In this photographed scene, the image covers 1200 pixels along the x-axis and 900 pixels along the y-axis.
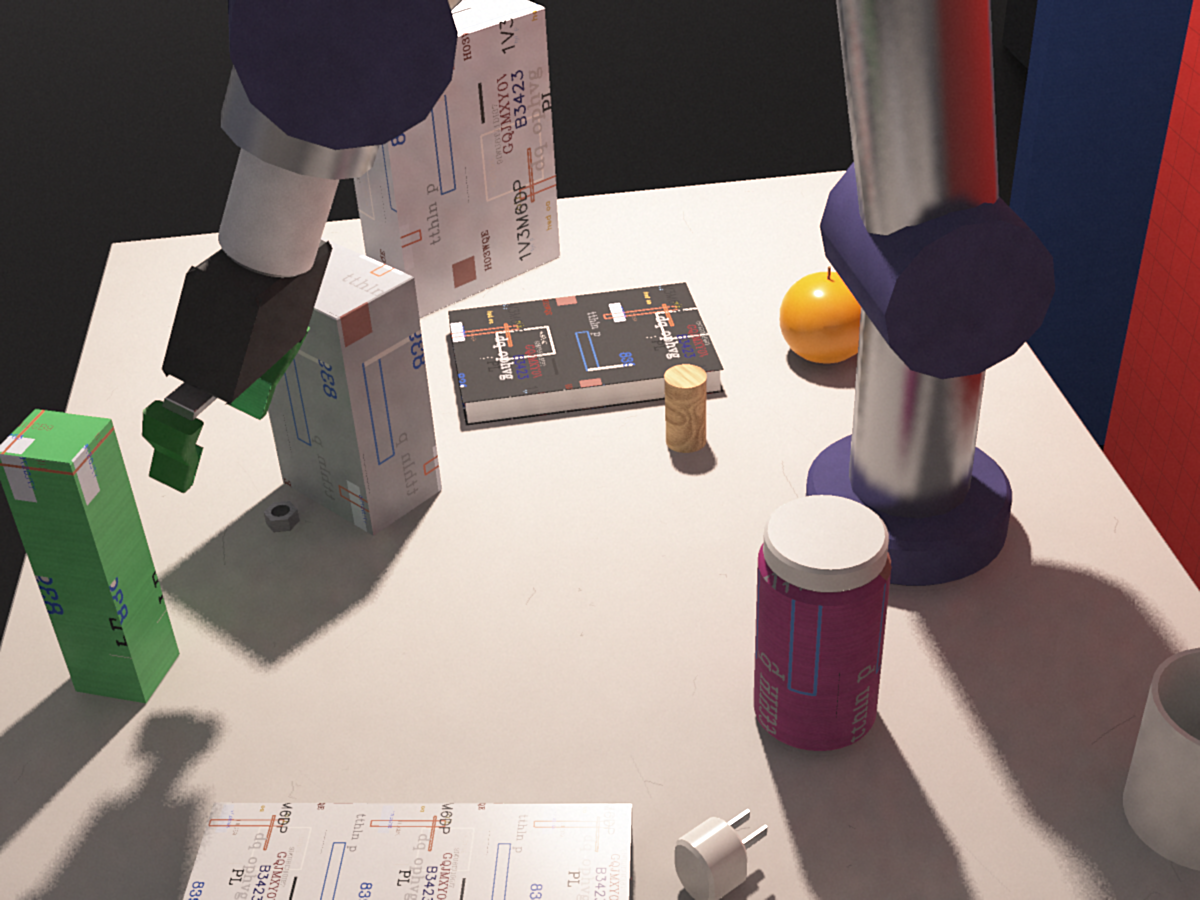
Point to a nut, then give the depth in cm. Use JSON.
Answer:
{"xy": [281, 516], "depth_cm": 96.7}

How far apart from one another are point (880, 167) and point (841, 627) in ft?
0.79

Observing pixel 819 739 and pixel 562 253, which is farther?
pixel 562 253

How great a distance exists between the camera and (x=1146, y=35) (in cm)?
207.6

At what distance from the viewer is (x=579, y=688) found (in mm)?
845

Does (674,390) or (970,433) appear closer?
(970,433)

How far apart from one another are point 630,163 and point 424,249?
2.39m

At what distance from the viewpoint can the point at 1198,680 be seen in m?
0.75

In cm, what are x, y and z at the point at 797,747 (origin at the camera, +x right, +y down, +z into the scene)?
(10.6, 16.0, 79.3)

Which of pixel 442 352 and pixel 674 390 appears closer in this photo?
pixel 674 390

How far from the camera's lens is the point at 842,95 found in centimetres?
374.1

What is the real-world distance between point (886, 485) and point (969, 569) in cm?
7.3

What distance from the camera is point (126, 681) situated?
840 millimetres

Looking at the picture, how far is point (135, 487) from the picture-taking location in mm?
1016

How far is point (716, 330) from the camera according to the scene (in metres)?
1.15

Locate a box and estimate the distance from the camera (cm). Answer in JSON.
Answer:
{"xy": [359, 398], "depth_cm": 90.4}

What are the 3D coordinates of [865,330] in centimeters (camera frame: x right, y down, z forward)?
(15.4, -6.9, 85.3)

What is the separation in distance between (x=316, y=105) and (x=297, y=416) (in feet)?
1.12

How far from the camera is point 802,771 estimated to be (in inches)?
31.04
